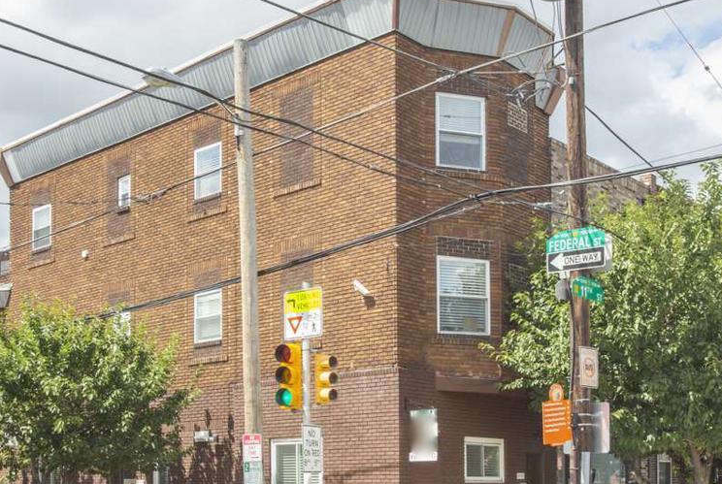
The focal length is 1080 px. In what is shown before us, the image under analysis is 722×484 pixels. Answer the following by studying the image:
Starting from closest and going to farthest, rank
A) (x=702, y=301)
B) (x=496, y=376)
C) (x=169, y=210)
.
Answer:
(x=702, y=301) < (x=496, y=376) < (x=169, y=210)

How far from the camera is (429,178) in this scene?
20.1 m

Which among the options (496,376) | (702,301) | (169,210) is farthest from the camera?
(169,210)

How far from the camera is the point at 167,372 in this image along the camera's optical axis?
2148cm

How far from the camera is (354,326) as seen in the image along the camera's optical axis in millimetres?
19939

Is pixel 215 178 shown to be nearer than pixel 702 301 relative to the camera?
No

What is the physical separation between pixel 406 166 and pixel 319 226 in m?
2.31

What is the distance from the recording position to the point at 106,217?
2666 cm

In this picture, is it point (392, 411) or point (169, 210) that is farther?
point (169, 210)

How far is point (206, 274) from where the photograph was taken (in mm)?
23540

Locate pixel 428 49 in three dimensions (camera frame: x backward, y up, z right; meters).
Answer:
(-20.50, 3.62, 1.27)

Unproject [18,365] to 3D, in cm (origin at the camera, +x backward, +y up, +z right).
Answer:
(-2014, -231, -640)

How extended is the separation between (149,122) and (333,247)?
7272mm

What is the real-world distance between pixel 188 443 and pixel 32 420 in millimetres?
4132

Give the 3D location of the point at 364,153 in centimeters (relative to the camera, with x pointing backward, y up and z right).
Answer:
(-2035, 166, 6)

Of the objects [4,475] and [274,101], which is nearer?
[274,101]

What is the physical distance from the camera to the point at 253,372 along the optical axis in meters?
16.8

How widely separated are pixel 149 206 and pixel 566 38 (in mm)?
13703

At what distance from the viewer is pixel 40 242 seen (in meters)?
28.8

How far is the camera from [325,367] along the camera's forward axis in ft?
54.0

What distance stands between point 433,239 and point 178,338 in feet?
21.6

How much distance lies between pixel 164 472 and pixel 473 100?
424 inches

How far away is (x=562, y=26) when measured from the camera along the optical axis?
53.0ft
